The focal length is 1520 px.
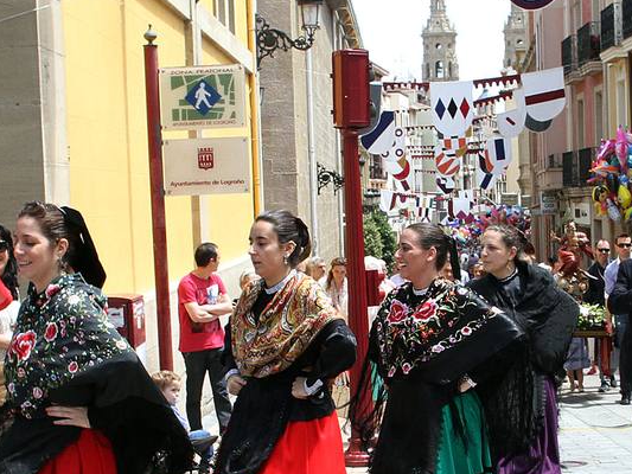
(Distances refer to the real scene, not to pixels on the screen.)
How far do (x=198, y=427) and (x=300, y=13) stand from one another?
1800 centimetres

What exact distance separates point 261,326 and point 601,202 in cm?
2212

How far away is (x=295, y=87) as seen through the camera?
105 ft

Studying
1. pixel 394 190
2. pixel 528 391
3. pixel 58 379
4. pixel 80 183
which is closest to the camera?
pixel 58 379

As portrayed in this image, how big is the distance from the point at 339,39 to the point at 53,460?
5116 centimetres

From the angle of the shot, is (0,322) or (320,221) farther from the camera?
(320,221)

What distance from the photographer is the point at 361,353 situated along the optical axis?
11.8 meters

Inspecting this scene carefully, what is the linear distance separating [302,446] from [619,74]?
115ft

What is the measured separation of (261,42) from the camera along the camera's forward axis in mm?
25560

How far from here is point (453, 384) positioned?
6.78 m

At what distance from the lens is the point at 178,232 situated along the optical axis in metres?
18.9

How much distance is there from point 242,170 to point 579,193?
123 ft

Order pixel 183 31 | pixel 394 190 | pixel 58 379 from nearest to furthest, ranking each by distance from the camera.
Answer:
1. pixel 58 379
2. pixel 183 31
3. pixel 394 190

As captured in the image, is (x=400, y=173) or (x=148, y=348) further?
(x=400, y=173)

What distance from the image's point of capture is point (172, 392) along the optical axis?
8316 millimetres

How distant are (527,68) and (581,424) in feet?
160

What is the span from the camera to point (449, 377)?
672 cm

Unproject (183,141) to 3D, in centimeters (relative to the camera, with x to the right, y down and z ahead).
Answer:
(-108, -78, 1238)

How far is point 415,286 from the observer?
6907 mm

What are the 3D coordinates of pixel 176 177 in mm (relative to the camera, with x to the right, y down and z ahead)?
(-1142, -487, 12390)

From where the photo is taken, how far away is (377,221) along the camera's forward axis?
46645 millimetres

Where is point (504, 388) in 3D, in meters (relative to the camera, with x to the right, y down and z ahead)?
(0.89, 0.72, 7.17)
